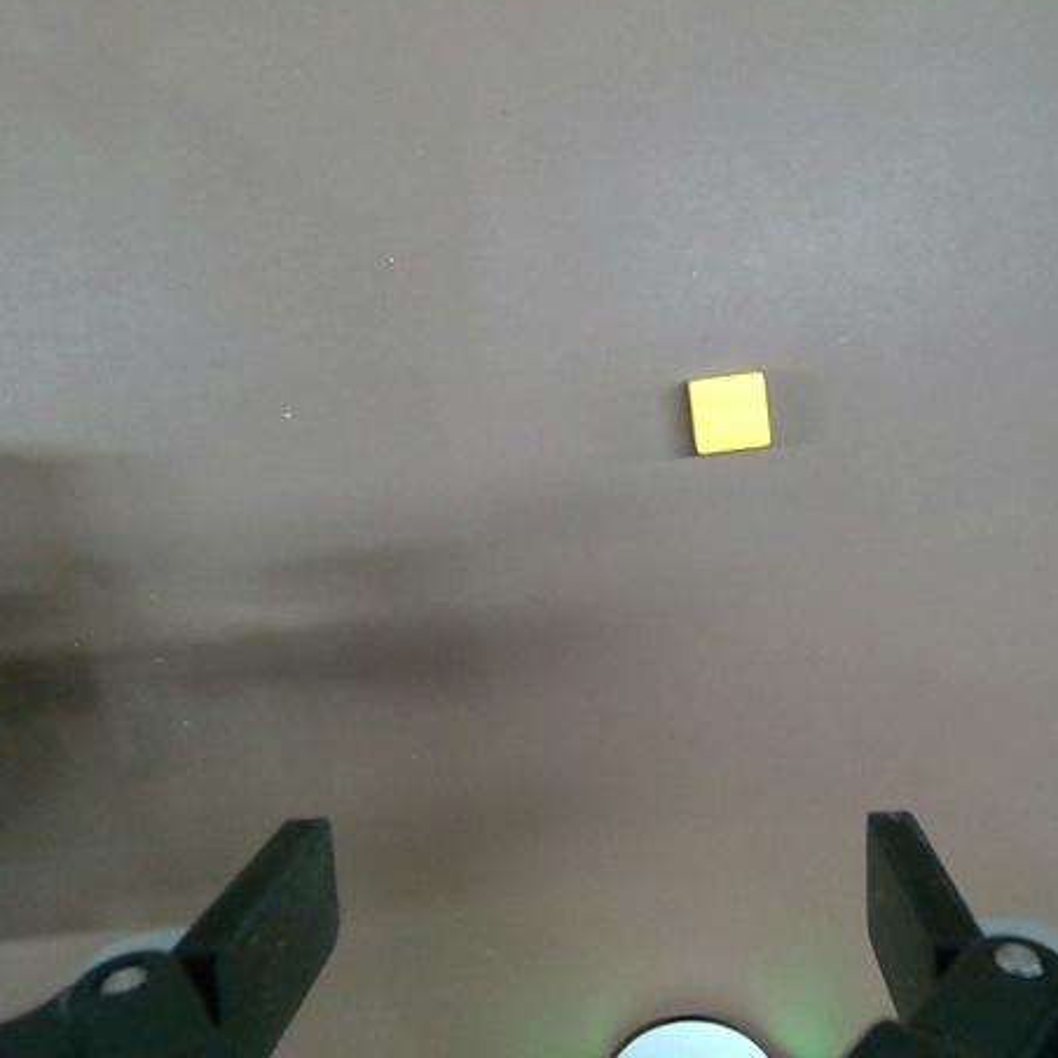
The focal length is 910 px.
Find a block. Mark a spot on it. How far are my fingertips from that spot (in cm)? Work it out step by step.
Where the fingertips would meet: at (601, 829), depth ≈ 16.4 cm
Block: at (726, 415), depth ≈ 63.2 cm
Forward = object depth − fingertip depth = 63.2 − 16.4 = 46.8 cm
Right of the fingertips ≈ 5.6 cm
Down from the fingertips ≈ -11.8 cm
Straight-line distance = √(forward² + right² + down²) = √(46.8² + 5.6² + (-11.8)²) = 48.6 cm
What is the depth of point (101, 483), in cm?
67.4
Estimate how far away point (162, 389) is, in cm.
66.2
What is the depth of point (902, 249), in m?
0.639
